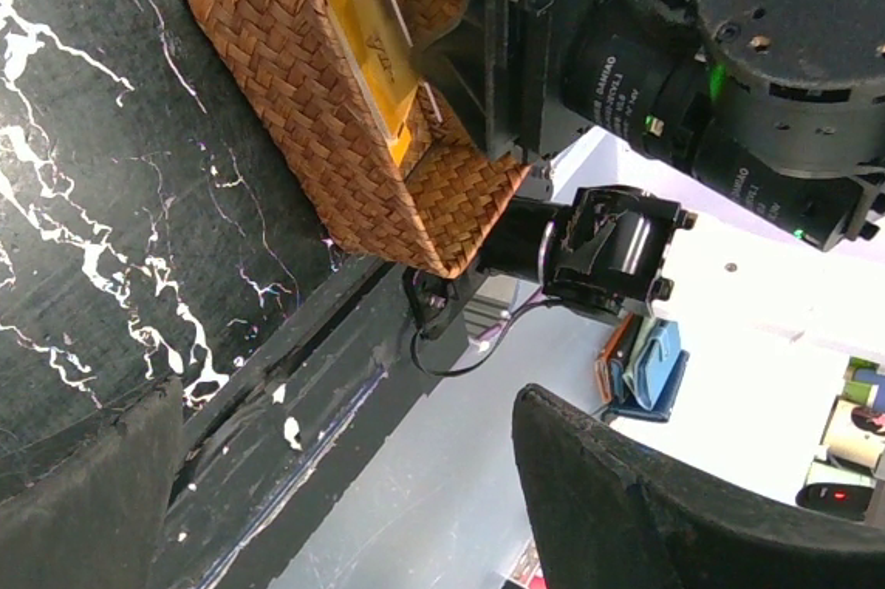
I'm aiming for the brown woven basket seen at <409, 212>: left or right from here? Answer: Going by the photo, right.
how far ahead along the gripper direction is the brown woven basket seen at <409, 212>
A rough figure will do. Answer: That'd be 0.16 meters.
